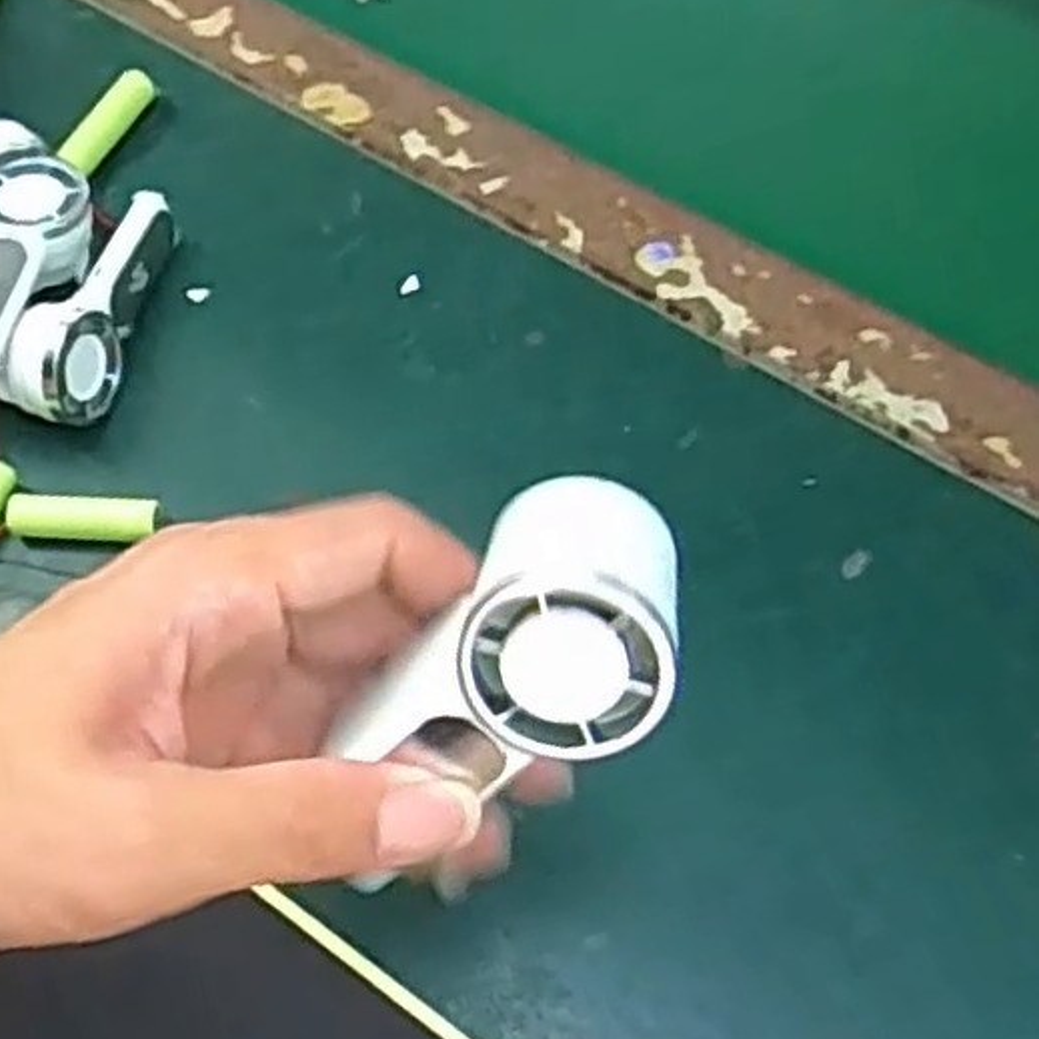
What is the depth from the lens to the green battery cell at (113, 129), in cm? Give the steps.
Edge pixels: (148, 75), (71, 166)
Actual span across the line of sight ≈ 4.6 cm
Span in the image = √((148 - 71)² + (166 - 75)²) = 119 px
Focal length ≈ 1300 px
Depth = focal length × actual span / span in the image = 1300 × 4.6 / 119 = 50.3 cm
